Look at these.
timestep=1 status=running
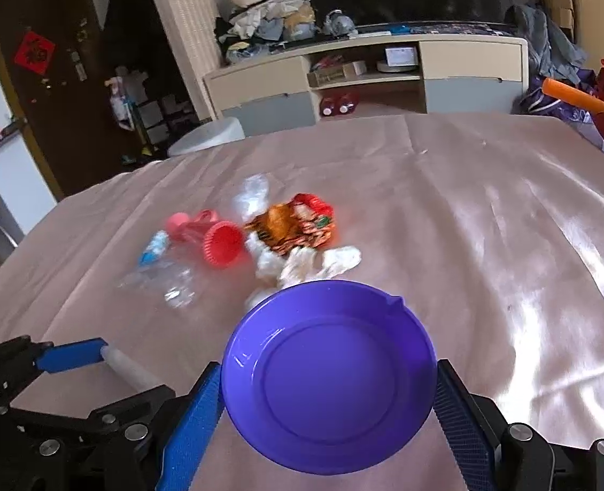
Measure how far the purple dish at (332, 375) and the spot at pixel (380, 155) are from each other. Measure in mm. 285
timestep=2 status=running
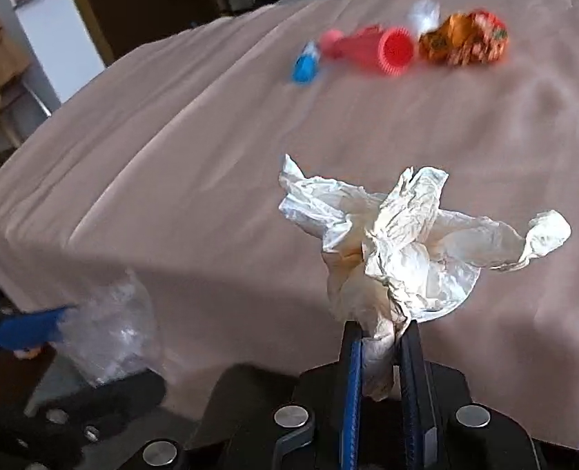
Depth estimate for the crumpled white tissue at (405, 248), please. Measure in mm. 117
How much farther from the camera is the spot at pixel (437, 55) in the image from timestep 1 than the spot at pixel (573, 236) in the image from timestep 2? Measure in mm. 973
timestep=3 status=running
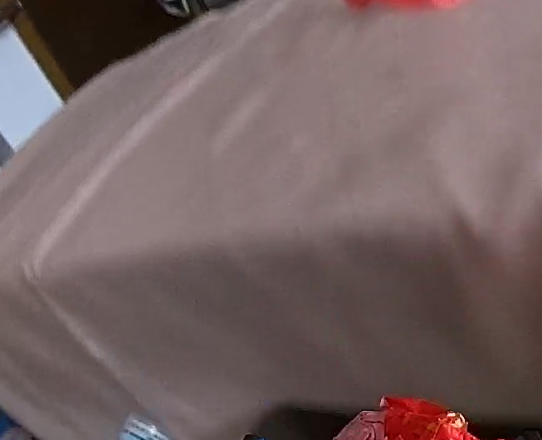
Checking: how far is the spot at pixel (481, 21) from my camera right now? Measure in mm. 227
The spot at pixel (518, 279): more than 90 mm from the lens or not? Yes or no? yes
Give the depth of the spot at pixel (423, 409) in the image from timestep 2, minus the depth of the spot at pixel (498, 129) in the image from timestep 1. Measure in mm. -277
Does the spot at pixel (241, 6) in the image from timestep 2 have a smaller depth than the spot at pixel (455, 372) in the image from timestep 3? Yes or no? no
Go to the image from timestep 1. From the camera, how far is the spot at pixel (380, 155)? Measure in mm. 348
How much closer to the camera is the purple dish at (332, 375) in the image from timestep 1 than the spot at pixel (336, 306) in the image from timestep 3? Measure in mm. 62
